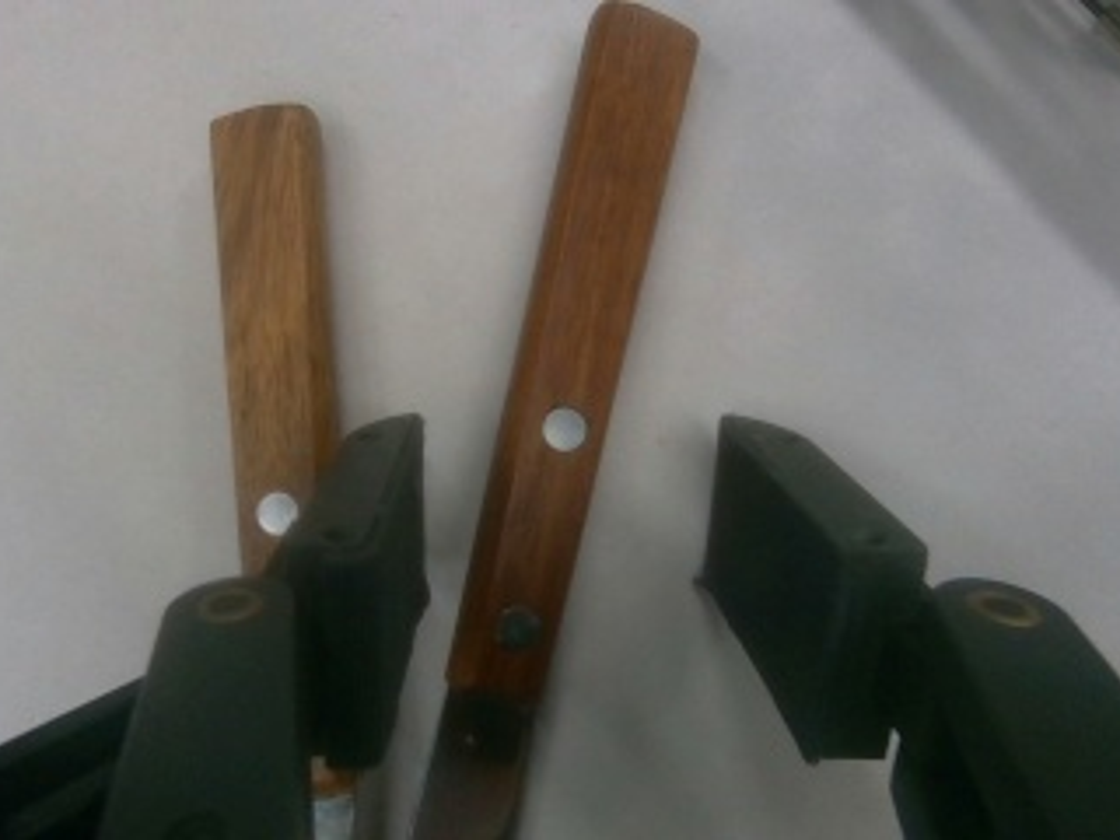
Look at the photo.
Q: The shorter handle at x=274, y=316 — how long is it (centimeters)?
A: about 5.8 centimeters
Q: Do you know how wide the shorter handle at x=274, y=316 is (centimeters)?
A: about 1.5 centimeters
Q: From the camera, how far is the longer handle at x=572, y=369 (centimeters)?
A: about 10.4 centimeters
Q: Say how far the longer handle at x=572, y=369 is from the shorter handle at x=274, y=316. Give it in centimeters.
A: about 4.3 centimeters
Q: Give me the range from the camera to the shorter handle at x=274, y=316. Give it in centimeters.
A: about 10.8 centimeters
